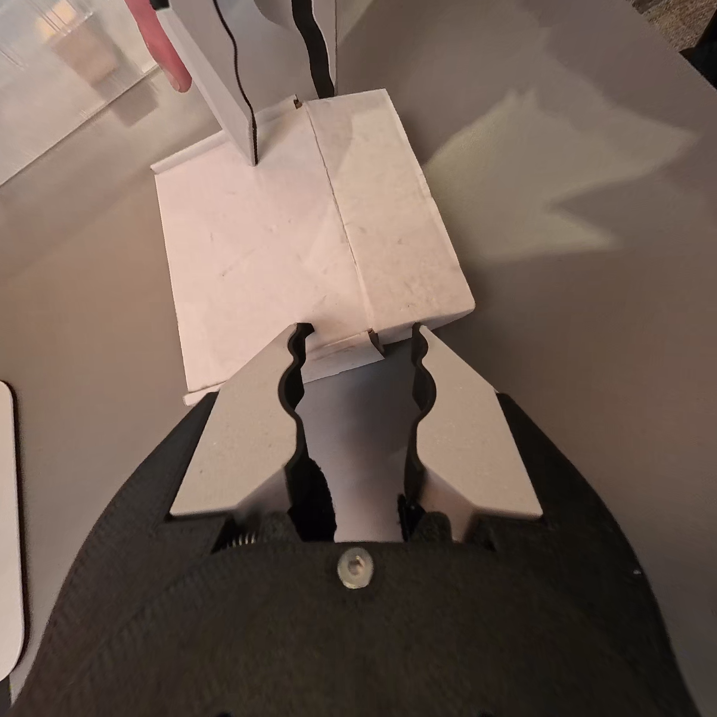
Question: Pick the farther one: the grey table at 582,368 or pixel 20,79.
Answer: Pixel 20,79.

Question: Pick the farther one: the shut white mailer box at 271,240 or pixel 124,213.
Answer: Pixel 124,213.

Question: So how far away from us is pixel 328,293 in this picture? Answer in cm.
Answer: Approximately 15.4 cm.

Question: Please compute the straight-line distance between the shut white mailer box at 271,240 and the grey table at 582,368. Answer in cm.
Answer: Close to 18.5 cm.

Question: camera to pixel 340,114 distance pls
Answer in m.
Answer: It's about 0.175 m away.

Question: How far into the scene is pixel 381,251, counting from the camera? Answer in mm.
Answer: Roughly 154 mm.

